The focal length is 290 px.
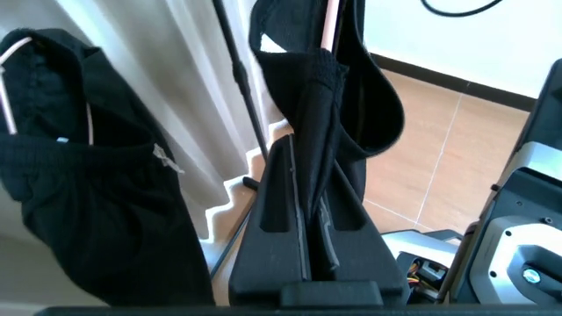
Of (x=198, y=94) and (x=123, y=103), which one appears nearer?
(x=123, y=103)

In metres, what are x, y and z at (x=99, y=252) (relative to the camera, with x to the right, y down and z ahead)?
(-0.183, 0.099, 0.290)

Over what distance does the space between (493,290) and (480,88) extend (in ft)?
4.793

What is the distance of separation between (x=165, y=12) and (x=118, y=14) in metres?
0.119

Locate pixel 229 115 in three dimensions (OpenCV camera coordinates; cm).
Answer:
(-18.4, -16.3, 110.2)

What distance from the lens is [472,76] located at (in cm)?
142.9

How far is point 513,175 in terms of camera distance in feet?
1.372

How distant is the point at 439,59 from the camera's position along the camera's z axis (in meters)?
1.438

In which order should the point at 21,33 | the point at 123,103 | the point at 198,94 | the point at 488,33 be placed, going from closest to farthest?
the point at 21,33
the point at 123,103
the point at 198,94
the point at 488,33

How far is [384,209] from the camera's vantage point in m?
1.288

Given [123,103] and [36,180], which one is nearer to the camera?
[36,180]

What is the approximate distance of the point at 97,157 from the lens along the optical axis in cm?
32.5

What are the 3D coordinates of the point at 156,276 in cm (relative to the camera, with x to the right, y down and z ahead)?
(-15.7, 15.7, 36.7)

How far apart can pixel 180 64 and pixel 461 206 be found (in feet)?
4.213

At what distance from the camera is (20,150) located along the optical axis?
0.255 metres

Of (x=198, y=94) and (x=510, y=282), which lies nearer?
(x=510, y=282)

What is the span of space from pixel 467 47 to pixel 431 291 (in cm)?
111.6

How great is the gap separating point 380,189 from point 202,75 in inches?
37.63

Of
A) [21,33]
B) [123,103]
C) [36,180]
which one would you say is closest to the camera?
[36,180]

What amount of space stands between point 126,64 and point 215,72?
0.309 m

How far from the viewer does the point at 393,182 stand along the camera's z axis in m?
1.351

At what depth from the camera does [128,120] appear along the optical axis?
1.351 ft

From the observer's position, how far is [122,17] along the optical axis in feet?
1.880
